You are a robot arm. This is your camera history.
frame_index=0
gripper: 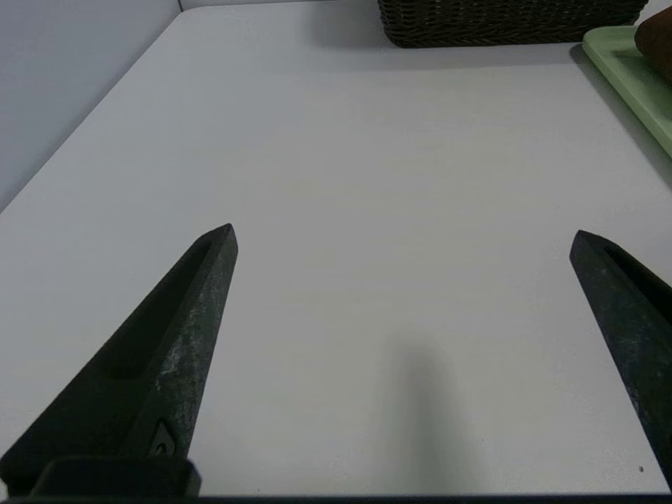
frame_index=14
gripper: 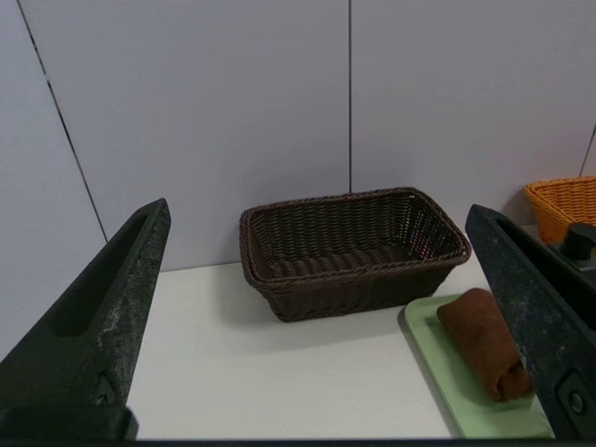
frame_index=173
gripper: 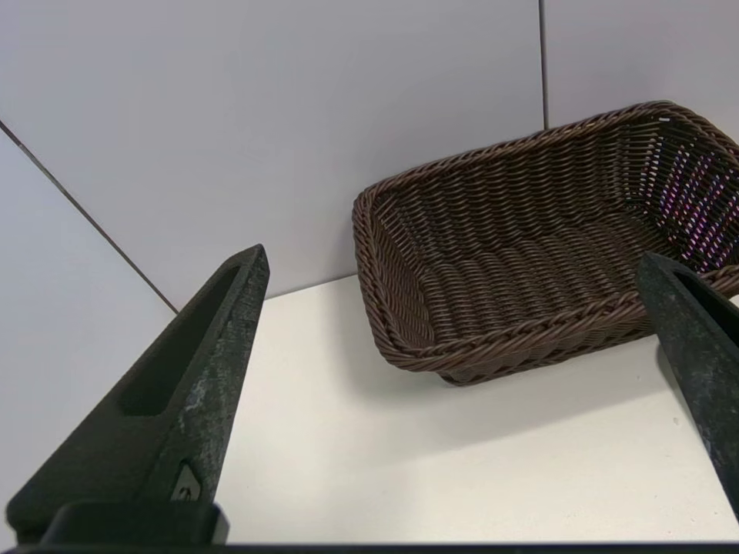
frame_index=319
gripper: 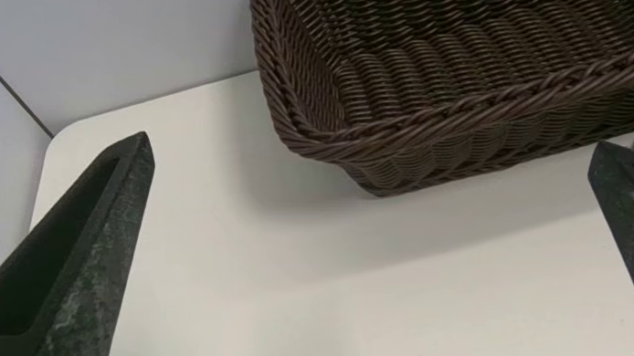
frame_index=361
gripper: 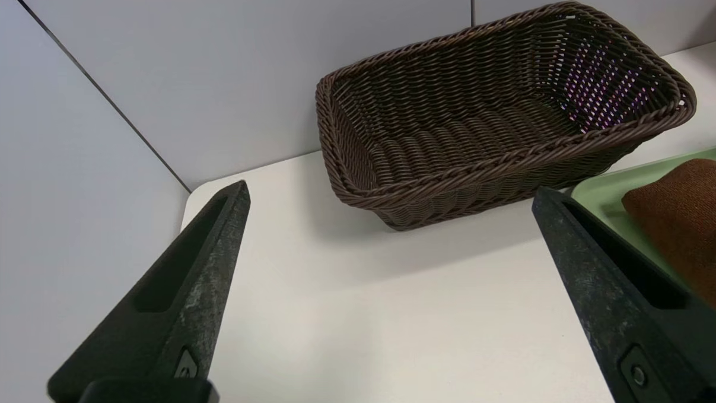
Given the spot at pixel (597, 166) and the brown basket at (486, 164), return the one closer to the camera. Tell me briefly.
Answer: Going with the brown basket at (486, 164).
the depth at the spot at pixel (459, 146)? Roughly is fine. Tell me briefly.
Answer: Somewhere near 433mm.
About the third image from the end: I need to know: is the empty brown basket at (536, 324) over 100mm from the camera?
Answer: yes
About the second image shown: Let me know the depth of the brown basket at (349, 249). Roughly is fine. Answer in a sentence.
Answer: The depth is 661mm.
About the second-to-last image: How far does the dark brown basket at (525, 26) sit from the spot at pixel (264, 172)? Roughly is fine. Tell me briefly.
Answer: Straight line: 222mm.
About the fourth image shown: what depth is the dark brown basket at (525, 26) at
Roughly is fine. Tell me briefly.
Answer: Somewhere near 434mm.
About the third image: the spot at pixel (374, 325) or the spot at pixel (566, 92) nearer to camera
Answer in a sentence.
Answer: The spot at pixel (374, 325) is closer.
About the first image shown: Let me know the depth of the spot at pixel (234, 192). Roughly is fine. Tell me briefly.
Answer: Maybe 296mm.
